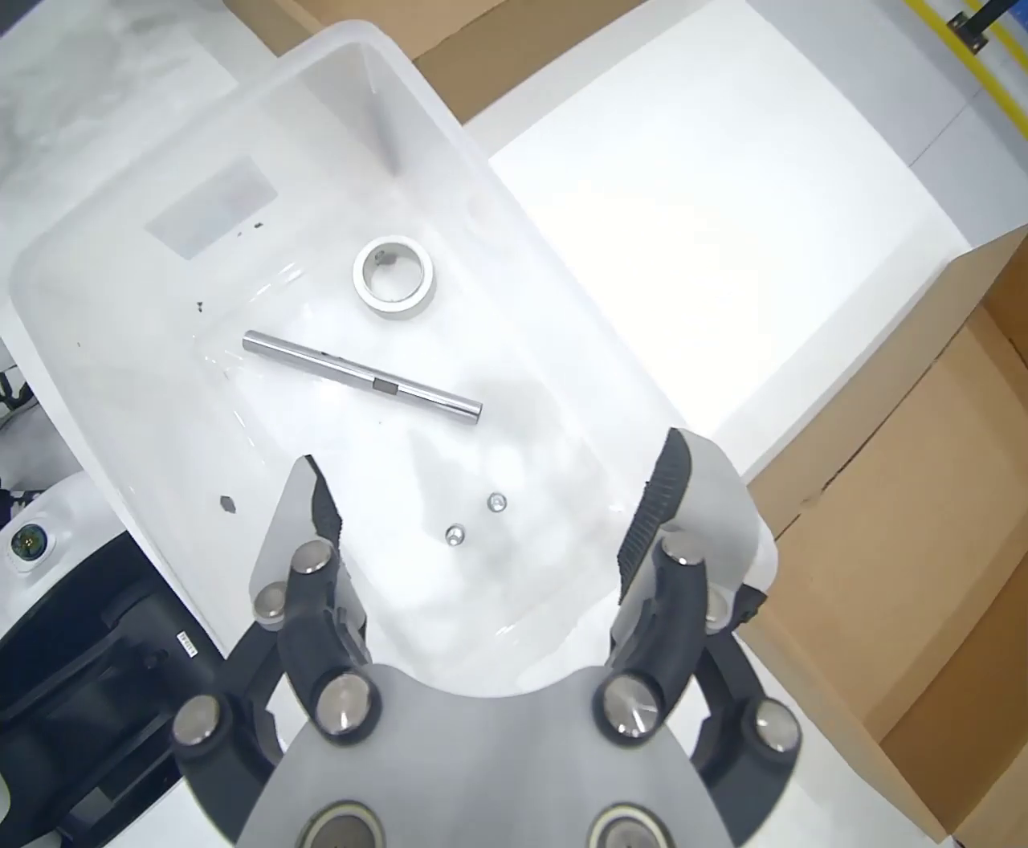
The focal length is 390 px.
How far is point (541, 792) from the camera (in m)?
0.05
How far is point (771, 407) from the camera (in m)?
0.26
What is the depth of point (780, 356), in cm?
26.2
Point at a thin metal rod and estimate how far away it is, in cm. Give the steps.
Location: (361, 377)
Endpoints: (242, 339), (480, 414)
Apparent span = √((480 − 242)² + (414 − 339)²) = 250 px
Physical span ≈ 15.3 cm
Depth = focal length × physical span ÷ apparent span = 390 × 15.3 ÷ 250 = 23.9 cm
